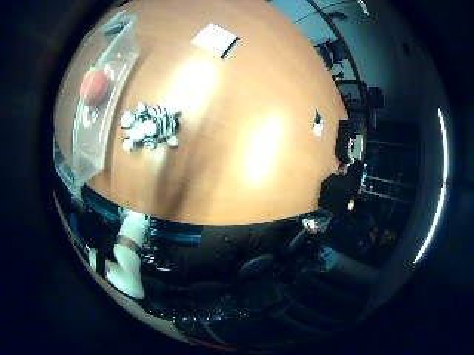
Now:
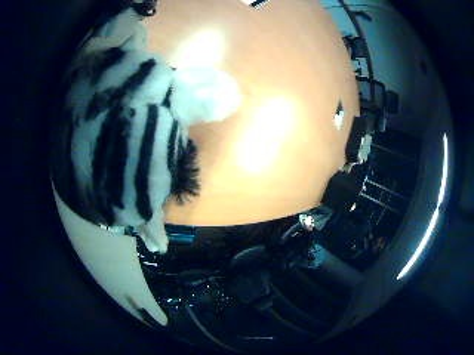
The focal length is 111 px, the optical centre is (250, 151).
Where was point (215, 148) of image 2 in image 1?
[211, 167]
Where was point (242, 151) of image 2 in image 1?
[229, 168]
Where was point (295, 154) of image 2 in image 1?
[274, 165]
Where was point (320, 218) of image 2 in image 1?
[322, 221]
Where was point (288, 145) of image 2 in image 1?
[265, 159]
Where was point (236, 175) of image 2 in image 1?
[227, 184]
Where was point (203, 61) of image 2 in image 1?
[197, 114]
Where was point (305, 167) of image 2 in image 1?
[288, 175]
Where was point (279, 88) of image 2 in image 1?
[250, 120]
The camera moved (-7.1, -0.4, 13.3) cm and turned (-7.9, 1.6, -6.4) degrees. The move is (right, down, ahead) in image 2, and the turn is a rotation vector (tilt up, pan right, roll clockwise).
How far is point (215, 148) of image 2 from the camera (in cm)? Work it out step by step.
Same point in image 1: (211, 167)
Lens distortion: small
Corrected for the turn = (211, 167) rotated by (7.9, -1.6, 6.4) degrees = (207, 147)
Parallax in x = 207 - 215 = -8 px, too small to triangulate
Depth ≈ 23.7 cm
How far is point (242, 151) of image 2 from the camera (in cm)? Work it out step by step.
Same point in image 1: (229, 168)
Lens distortion: small
Corrected for the turn = (229, 168) rotated by (7.9, -1.6, 6.4) degrees = (225, 150)
Parallax in x = 225 - 242 = -17 px
Pixels from centre = 225 - 250 = -25 px
Depth = (focal length * move right - pixels from centre * move ahead) / parallax = (111 * (-7.1) - (-25) * 13.3) / (-17) = (-788.1 - (-332.5)) / (-17) = -455.6 / (-17) = 26.8 cm
